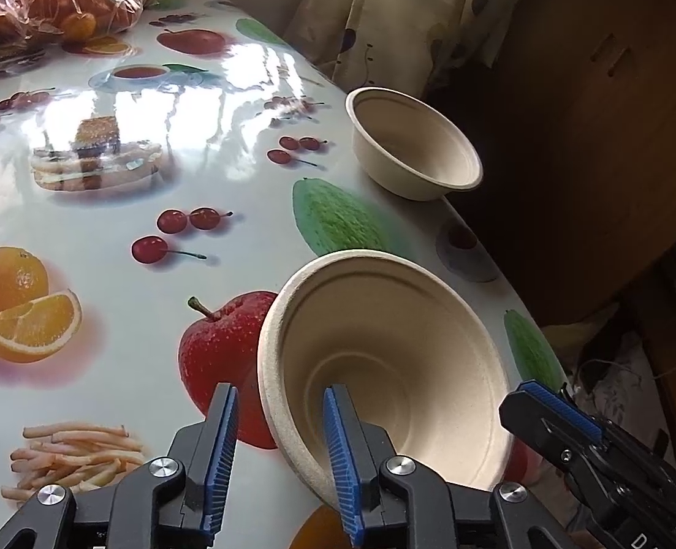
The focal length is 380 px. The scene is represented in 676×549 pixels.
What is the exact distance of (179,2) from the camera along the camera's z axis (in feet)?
1.399

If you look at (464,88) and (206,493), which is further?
(464,88)

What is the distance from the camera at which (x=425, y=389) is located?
19.7 cm

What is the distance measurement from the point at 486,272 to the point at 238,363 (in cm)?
23.5

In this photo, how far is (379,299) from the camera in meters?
0.191

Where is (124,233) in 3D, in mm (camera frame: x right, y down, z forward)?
(-116, -24, 183)

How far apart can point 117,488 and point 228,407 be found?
4.2 centimetres

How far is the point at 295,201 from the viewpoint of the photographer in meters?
0.261

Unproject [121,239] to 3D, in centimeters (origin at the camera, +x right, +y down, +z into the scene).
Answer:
(-11.6, -2.1, 18.0)

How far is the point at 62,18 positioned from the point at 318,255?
36.8 cm

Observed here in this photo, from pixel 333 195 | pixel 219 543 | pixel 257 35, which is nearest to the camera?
pixel 219 543

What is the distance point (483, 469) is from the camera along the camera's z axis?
0.478 feet

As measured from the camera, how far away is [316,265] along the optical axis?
16.3 centimetres

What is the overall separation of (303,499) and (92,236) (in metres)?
0.174

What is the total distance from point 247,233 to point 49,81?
9.46 inches

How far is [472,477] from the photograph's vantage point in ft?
0.472

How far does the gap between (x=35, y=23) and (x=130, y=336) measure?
364 millimetres

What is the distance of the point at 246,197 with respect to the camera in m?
0.242

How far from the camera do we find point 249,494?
140 millimetres

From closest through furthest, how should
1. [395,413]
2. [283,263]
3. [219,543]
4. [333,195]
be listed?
[219,543] → [395,413] → [283,263] → [333,195]

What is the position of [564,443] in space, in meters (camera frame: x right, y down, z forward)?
(0.094, 0.064, 0.121)

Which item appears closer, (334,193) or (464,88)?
(334,193)

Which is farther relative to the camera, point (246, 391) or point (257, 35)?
point (257, 35)
